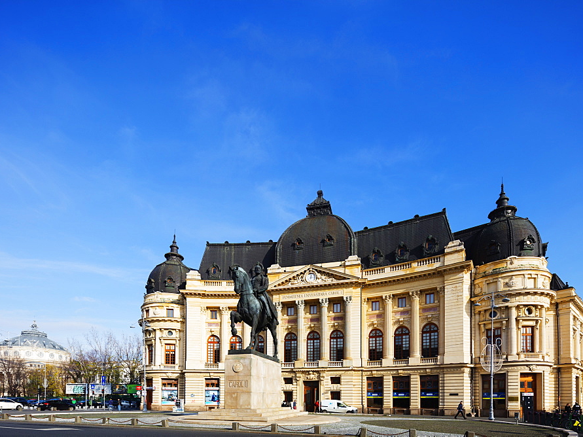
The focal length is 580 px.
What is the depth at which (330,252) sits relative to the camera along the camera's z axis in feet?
250

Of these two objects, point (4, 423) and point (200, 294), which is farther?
point (200, 294)

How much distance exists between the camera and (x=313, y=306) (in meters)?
75.5

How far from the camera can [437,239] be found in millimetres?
68961

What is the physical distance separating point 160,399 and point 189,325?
10.4 m

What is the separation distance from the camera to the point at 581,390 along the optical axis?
221 feet

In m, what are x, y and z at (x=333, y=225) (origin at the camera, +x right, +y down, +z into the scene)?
(5.63, 0.94, 78.18)

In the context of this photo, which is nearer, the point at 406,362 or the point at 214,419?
the point at 214,419

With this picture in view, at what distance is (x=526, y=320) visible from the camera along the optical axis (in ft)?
196

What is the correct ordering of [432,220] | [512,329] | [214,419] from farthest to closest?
1. [432,220]
2. [512,329]
3. [214,419]

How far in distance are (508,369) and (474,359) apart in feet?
14.1

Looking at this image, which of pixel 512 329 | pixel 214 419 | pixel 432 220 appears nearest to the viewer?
pixel 214 419

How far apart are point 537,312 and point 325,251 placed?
89.2ft

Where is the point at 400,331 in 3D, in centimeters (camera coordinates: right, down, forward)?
(1312, 1357, 6986)

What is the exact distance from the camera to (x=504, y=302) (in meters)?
59.8

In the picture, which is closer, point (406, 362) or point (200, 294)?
point (406, 362)

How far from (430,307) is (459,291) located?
4.78m

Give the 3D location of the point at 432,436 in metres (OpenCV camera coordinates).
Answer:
(7.02, 10.82, 28.93)

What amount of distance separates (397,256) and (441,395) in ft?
55.9

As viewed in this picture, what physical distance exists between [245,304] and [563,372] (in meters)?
44.0

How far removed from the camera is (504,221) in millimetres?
64264

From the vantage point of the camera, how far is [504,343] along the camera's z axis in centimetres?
6063

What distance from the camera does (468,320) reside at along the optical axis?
209ft
